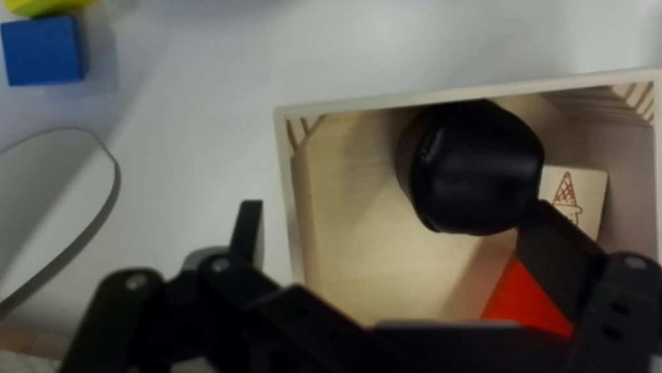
Could you figure out which of the wooden box near (358,214) and the pale block near (574,198) is farther away?
The wooden box.
Guess how far the bench near (187,124) is from the lens. Use millimeters. A rough figure will do.
Approximately 235 millimeters.
Any idea how wide the blue block near (43,51) is (millimeters)? A rough figure will do.
Approximately 36 millimeters.
